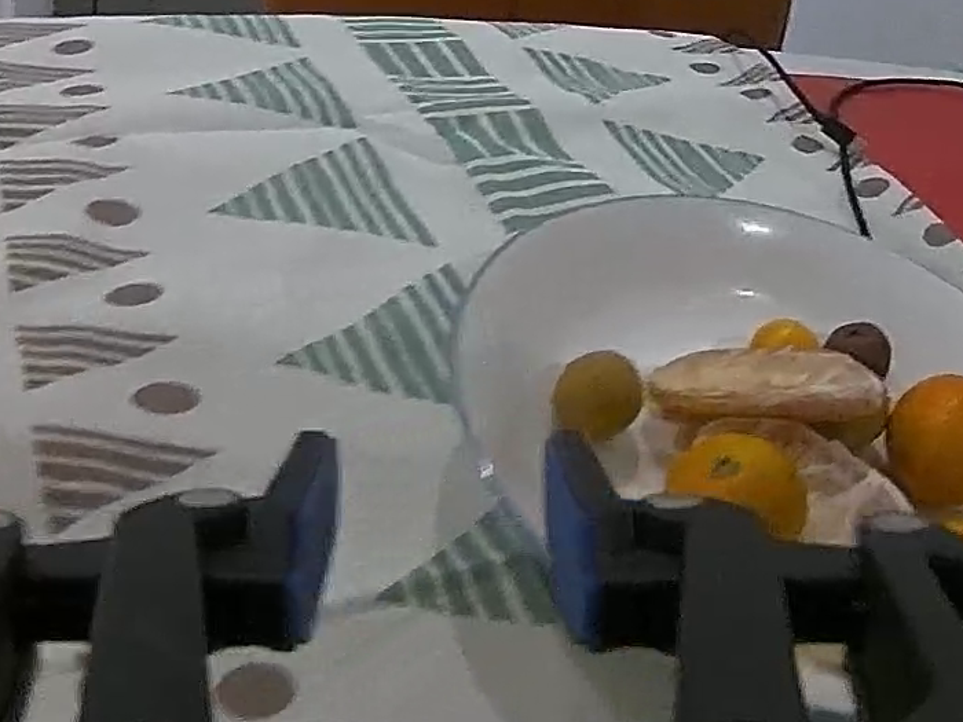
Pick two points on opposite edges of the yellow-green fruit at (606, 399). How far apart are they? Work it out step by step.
Actual size ~ 2.5 cm
Edge pixels: (557, 377), (637, 413)
Size in the image = sqrt((637 - 557)**2 + (413 - 377)**2) = 88 px
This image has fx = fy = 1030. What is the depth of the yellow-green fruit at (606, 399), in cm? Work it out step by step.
Depth = focal length * actual size / size in the image = 1030 * 2.5 / 88 = 29.3 cm
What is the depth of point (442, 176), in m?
0.401
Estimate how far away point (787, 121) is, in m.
0.502
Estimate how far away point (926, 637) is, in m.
0.070
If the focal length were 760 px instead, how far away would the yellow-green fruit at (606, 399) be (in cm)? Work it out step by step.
Depth = focal length * actual size / size in the image = 760 * 2.5 / 88 = 21.6 cm
